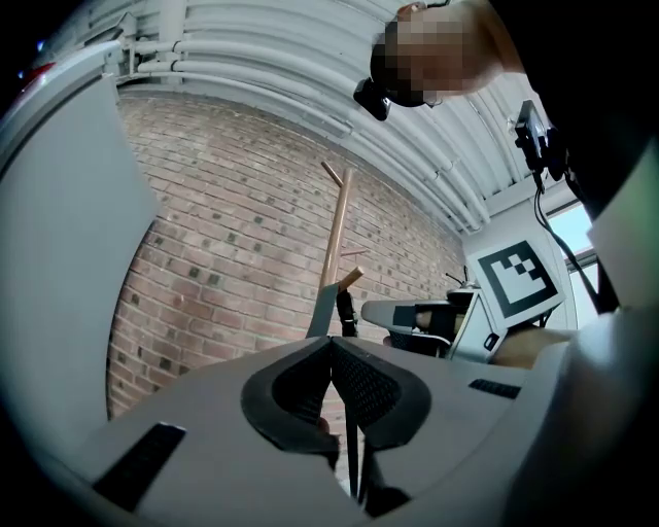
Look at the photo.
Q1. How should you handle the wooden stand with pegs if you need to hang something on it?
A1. Lower the item gently over a peg without pushing sideways, so the stand doesn't tip over.

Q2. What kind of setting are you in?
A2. You are indoors, in a room with a brick wall and white pipes running along the ceiling.

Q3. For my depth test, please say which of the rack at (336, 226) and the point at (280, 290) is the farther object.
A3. The point at (280, 290)

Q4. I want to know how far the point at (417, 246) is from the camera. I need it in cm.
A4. Approx. 112.5 centimetres

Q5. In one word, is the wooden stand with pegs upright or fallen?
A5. Upright

